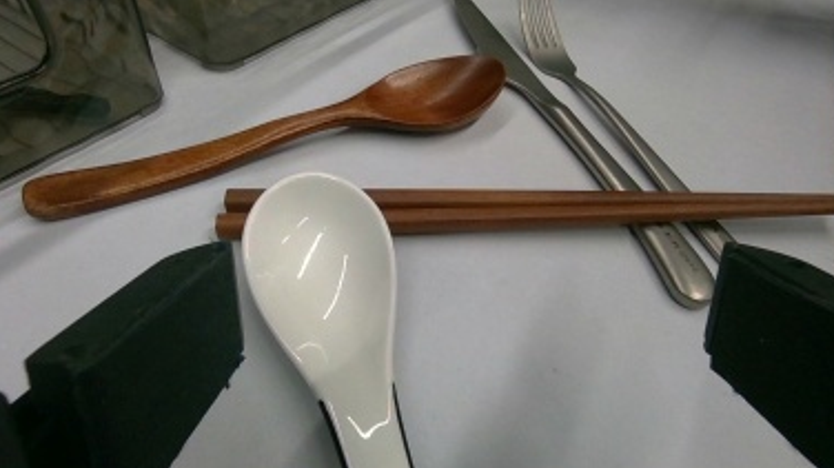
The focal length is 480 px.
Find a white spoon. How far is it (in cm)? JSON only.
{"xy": [318, 247], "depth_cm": 14.3}
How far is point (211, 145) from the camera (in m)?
0.174
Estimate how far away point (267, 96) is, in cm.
20.8
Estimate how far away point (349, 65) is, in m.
0.232
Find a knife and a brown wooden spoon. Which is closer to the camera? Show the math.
Knife: at (686, 276), depth ~ 16.9 cm
Brown wooden spoon: at (435, 96), depth ~ 20.5 cm
Comparison: 16.9 < 20.5
Closer to the camera: knife
